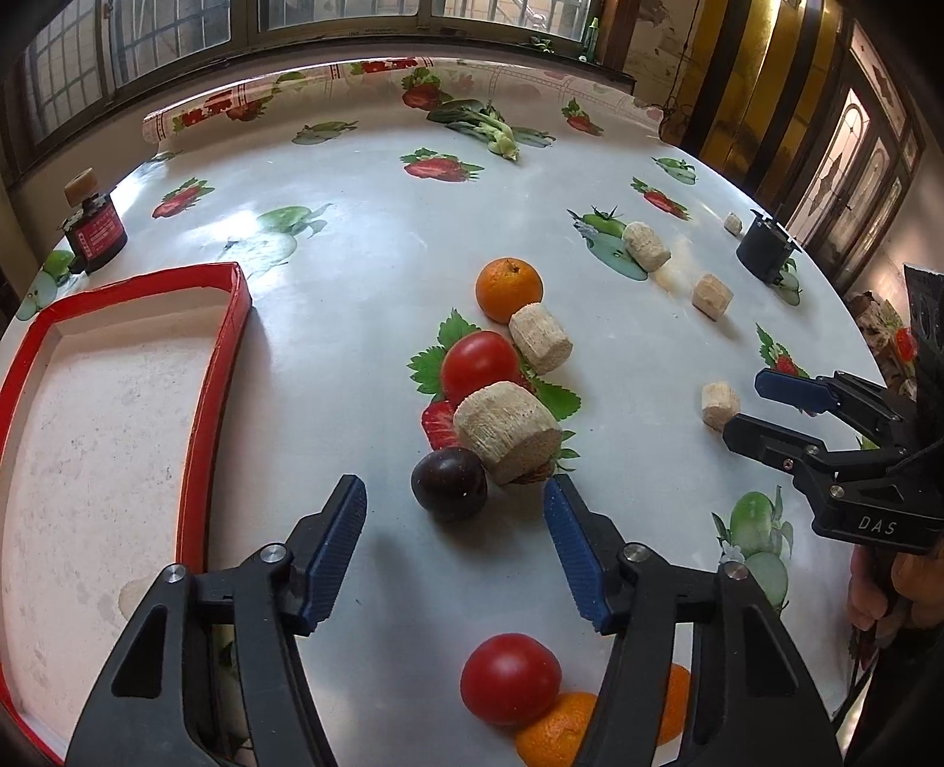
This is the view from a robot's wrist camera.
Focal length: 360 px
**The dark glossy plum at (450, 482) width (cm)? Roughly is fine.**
about 3 centimetres

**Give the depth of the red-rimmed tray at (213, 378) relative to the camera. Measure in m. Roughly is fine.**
about 0.12 metres

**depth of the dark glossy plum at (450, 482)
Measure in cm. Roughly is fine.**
about 12 centimetres

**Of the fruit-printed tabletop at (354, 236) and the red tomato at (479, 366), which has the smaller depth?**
the red tomato

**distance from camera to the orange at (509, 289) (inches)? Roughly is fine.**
about 7 inches

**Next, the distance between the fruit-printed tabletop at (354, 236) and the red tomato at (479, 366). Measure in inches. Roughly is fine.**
about 6 inches

